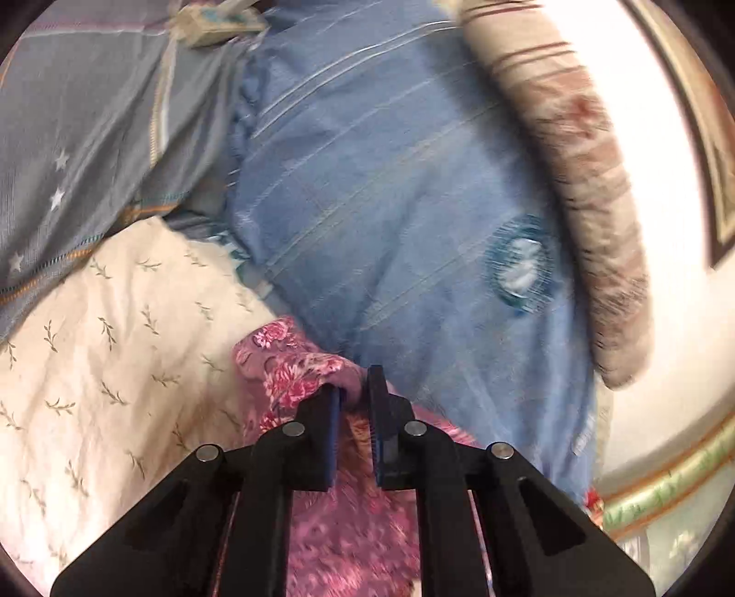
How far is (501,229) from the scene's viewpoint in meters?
0.358

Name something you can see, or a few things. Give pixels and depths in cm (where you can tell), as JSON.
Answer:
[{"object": "round badge", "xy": [523, 265], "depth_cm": 37.3}, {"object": "small pink floral garment", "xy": [294, 368]}, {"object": "grey star-print cloth", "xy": [78, 151]}, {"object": "cream leaf-print sheet", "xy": [115, 349], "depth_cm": 16.2}, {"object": "striped brown bolster", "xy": [593, 220]}]

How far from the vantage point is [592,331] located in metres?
0.389

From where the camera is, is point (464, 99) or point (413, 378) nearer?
point (464, 99)

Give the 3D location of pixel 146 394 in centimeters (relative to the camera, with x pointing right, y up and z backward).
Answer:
(-16.3, -7.3, -16.9)

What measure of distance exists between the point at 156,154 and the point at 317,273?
0.815ft

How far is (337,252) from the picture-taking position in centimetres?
36.0

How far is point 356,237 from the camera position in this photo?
355mm

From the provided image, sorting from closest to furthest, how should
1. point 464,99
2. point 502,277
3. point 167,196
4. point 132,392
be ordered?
1. point 132,392
2. point 167,196
3. point 464,99
4. point 502,277

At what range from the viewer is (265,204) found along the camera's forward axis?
1.103ft

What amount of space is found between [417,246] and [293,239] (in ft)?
0.534

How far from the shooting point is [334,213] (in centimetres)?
34.3

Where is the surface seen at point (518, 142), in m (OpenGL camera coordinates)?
(0.239, 0.231, -0.314)

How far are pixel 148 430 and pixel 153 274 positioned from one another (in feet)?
0.449

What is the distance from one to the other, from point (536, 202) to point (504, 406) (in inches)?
14.60

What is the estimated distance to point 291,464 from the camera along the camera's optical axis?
67 mm

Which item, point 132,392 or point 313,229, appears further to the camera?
point 313,229

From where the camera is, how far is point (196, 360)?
22.1cm
